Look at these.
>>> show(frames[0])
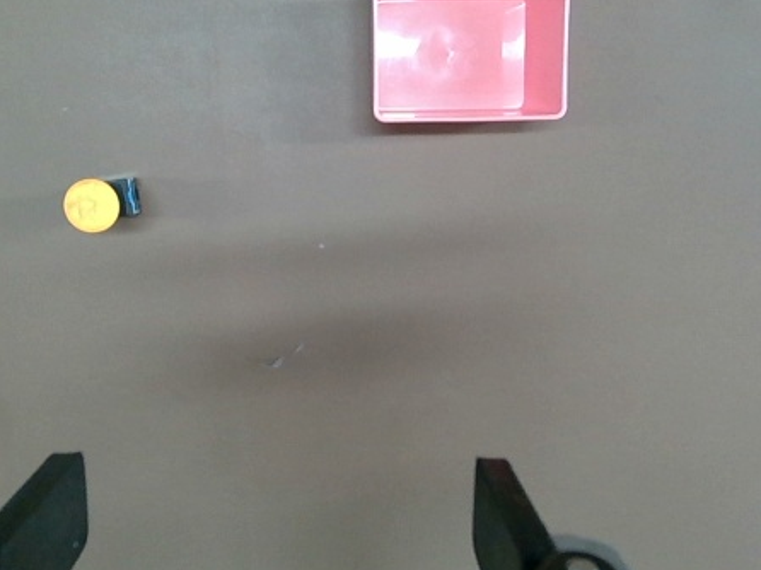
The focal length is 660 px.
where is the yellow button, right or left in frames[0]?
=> left
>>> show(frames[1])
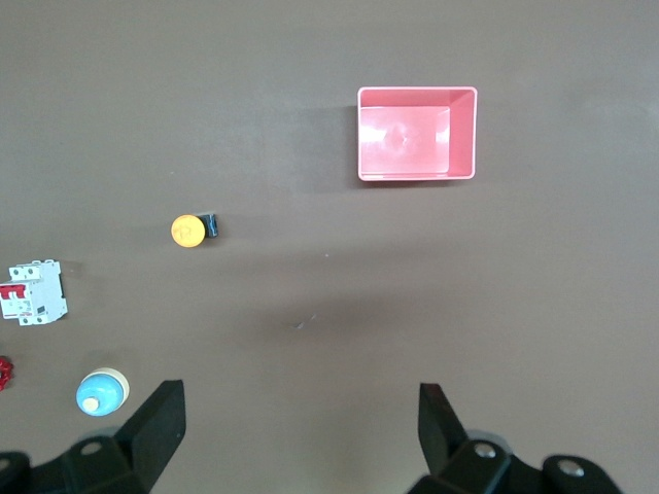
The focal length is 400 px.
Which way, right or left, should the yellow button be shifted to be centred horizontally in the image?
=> right
